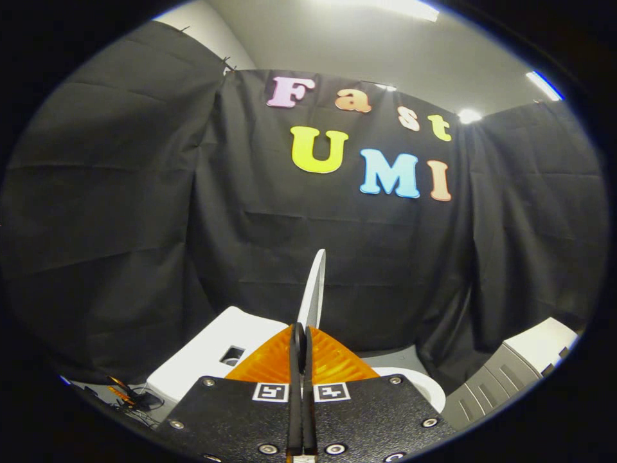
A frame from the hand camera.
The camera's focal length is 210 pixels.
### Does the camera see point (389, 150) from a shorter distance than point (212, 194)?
No

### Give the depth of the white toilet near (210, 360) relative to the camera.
It's roughly 27.5 cm from the lens.

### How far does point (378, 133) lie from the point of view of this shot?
That's 111.0 cm.

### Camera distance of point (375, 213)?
108.3 cm or so.

